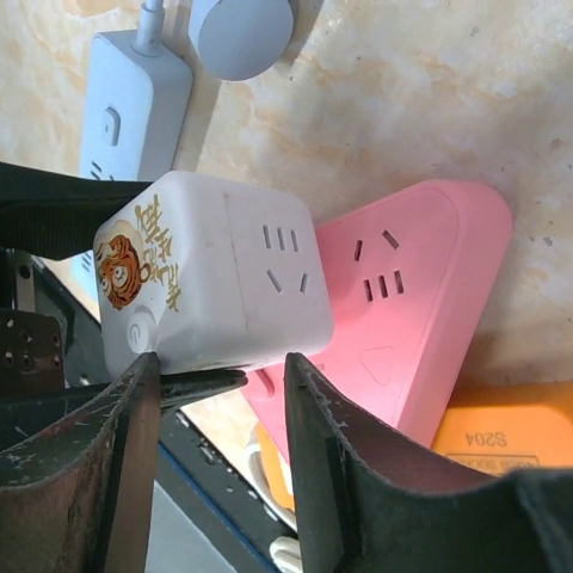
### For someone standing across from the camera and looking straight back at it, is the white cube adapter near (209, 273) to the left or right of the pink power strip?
Right.

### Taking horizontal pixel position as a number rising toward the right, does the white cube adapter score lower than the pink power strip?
Yes.

